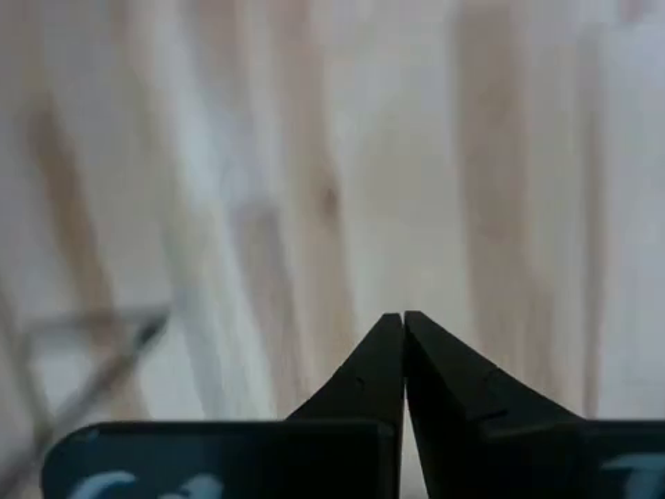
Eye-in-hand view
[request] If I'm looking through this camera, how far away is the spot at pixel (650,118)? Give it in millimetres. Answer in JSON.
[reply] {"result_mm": 312}
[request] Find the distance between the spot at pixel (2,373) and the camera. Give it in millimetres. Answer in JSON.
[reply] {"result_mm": 351}
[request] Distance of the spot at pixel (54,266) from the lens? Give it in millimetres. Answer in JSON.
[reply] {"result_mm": 332}
